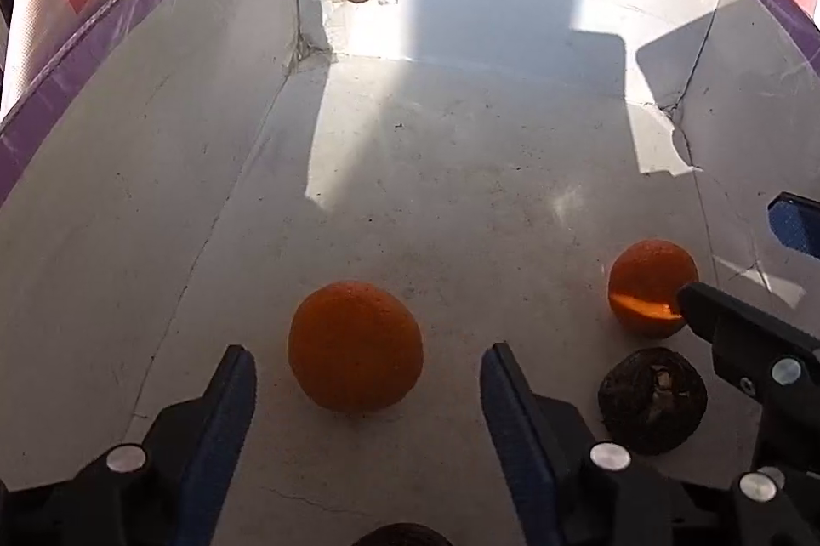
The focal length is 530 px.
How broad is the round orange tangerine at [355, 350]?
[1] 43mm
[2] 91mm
[1]
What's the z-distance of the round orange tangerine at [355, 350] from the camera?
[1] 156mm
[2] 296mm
[1]
